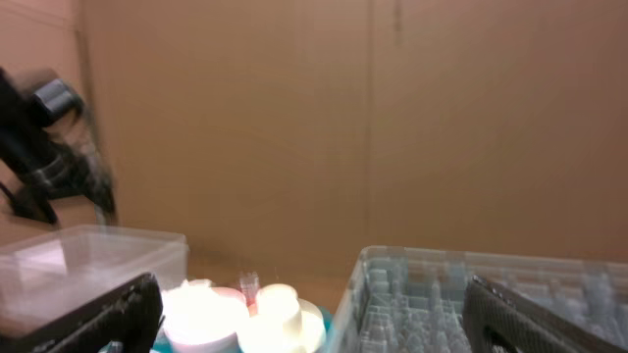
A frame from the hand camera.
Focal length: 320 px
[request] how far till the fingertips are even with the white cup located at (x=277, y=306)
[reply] ~23.6 centimeters
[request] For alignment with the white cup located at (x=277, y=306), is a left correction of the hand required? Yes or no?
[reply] Yes
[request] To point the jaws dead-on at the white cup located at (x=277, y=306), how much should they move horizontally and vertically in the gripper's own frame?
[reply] 4.6 centimeters left, then 25.9 centimeters down
